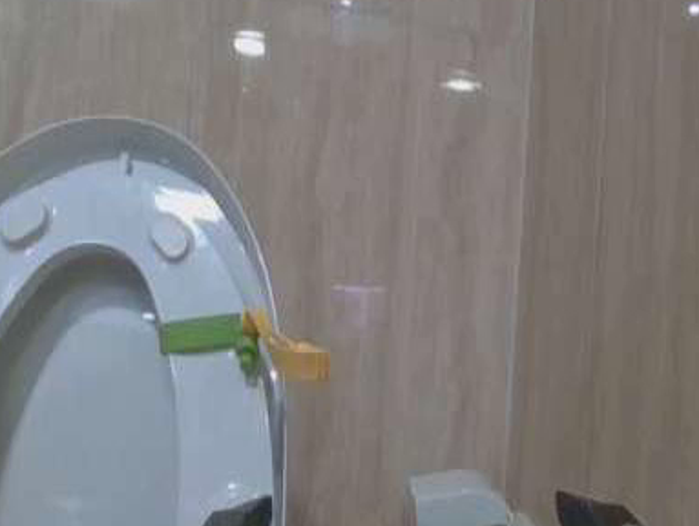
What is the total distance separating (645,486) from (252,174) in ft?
1.888

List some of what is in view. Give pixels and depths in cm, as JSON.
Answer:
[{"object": "lid", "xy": [62, 486], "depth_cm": 55.0}]

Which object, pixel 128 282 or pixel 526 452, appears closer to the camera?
pixel 128 282

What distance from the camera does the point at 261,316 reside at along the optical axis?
50.3cm

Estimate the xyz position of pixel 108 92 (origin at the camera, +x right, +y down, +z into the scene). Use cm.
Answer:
(-32.6, -17.2, 85.1)

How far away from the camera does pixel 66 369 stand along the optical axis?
570 millimetres

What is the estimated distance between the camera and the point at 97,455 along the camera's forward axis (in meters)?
0.556

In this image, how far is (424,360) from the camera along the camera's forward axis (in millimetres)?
798

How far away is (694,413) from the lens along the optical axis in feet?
1.375

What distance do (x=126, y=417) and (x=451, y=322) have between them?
427 millimetres

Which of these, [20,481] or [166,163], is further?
[166,163]

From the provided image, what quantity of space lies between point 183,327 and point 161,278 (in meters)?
0.046

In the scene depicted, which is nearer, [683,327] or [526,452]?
[683,327]

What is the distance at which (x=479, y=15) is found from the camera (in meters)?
0.872

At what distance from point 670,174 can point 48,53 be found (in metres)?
0.785

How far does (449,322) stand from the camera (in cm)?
80.5

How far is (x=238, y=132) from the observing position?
846 mm

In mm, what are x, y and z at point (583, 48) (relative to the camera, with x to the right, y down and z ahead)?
(285, -195, 720)
